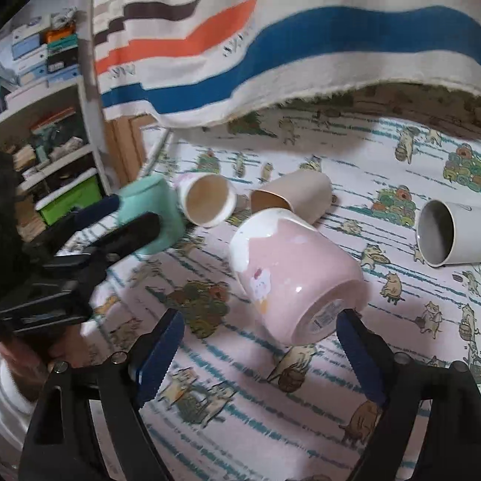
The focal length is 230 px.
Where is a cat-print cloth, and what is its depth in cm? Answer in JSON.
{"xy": [241, 406], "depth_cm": 14.0}
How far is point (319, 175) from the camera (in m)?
0.293
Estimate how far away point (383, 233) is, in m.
0.287
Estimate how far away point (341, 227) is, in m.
0.305
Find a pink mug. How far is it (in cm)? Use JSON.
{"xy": [296, 276], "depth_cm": 13.9}
